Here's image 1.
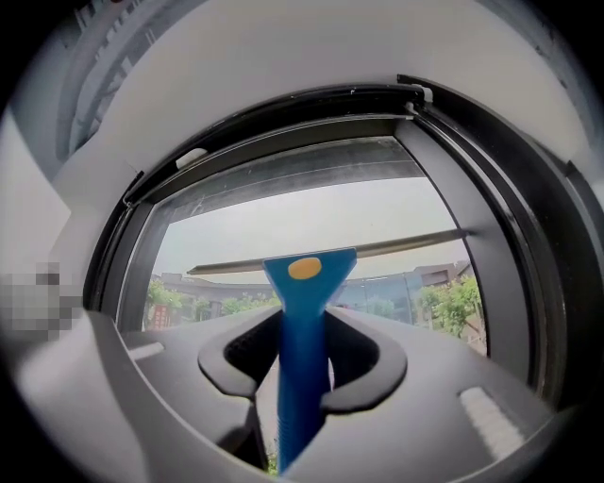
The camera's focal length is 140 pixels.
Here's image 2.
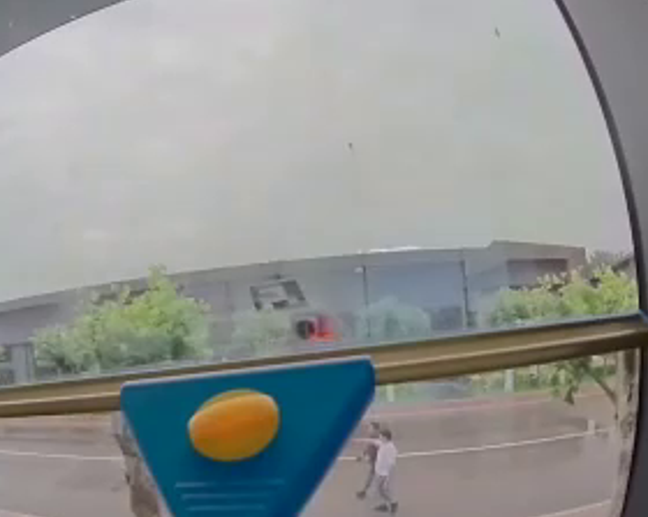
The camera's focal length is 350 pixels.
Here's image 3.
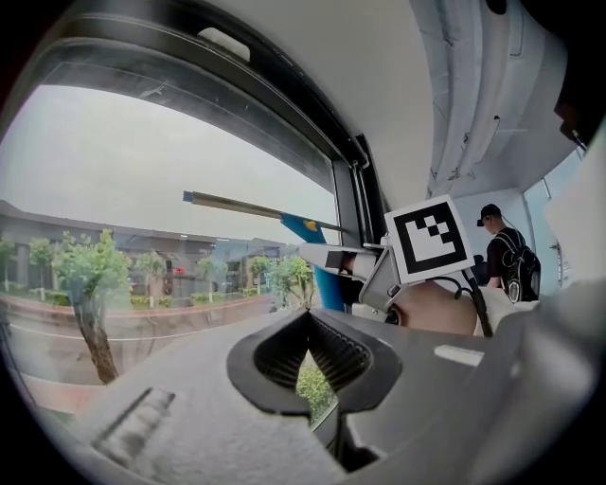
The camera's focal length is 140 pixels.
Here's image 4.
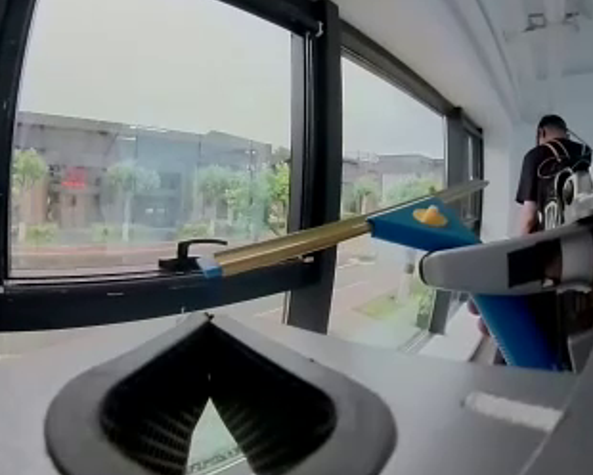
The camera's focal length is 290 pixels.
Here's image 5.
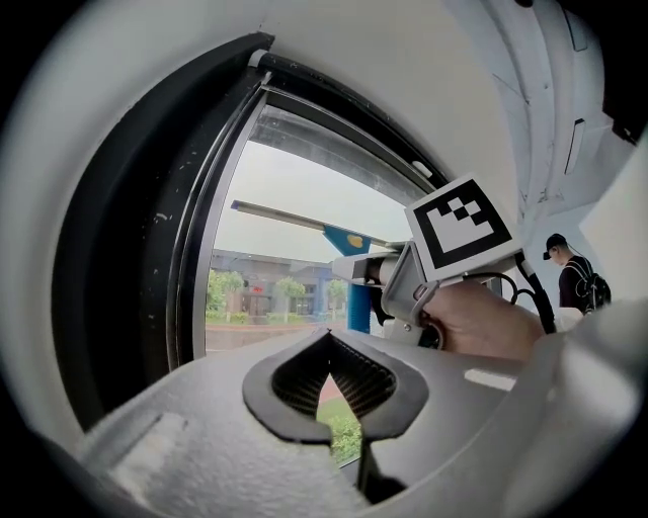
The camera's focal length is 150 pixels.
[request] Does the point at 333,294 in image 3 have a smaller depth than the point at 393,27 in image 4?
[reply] yes
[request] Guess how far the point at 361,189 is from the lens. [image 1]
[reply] approx. 19.2 centimeters
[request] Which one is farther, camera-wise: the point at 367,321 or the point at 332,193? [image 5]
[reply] the point at 332,193
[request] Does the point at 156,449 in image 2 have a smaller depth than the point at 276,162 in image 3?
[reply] yes
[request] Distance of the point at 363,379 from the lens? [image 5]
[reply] approx. 6.9 centimeters
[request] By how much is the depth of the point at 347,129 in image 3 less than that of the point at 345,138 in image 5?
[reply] 4.9 centimeters
